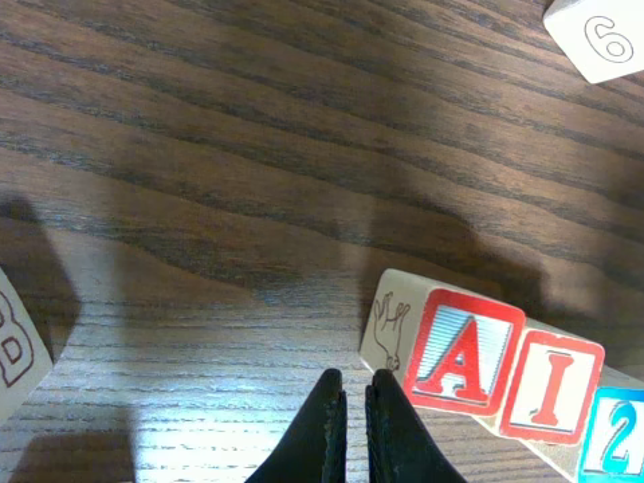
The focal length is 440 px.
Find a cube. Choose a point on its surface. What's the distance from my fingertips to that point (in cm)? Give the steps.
Where the fingertips would meet: pixel (349, 396), depth ≈ 9.5 cm
Cube: pixel (440, 337), depth ≈ 10.4 cm
Ahead = object depth - fingertip depth = 10.4 - 9.5 = 0.9 cm
Right of the fingertips ≈ 2.2 cm
Down from the fingertips ≈ -1.1 cm
Straight-line distance = √(ahead² + right² + down²) = √(0.9² + 2.2² + (-1.1)²) = 2.6 cm
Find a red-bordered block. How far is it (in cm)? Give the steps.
Pixel: (464, 349)
Edges: (448, 410), (479, 298)
Size in pixels = √((479 - 448)² + (410 - 298)²) = 116 px
Actual size ≈ 2.8 cm
Distance = focal length × actual size / size in pixels = 440 × 2.8 / 116 = 10.6 cm
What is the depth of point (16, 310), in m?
0.097
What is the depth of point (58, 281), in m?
0.104
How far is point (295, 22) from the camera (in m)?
0.116
